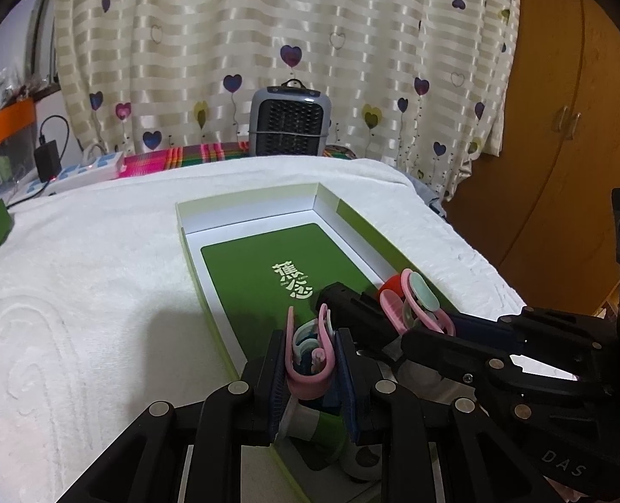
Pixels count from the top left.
**Question:** Ranking point column 153, row 167 and point column 351, row 467 by distance from the camera, which comes out farther?
**Answer:** Point column 153, row 167 sits farther back.

**Question:** So how far away from us is point column 180, row 236 in this picture?
**Answer:** 217 mm.

**Question:** is point column 232, row 117 further away than 720 mm from cam
Yes or no?
**Answer:** no

**Question:** How much distance separates the camera from point column 113, row 224?
**Answer:** 219 mm, roughly.

